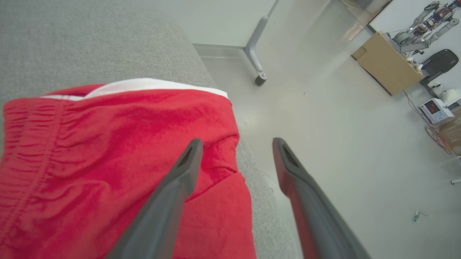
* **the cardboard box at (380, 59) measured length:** 23 inches
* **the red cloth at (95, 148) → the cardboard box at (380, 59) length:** 92 inches
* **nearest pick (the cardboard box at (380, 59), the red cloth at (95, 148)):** The red cloth
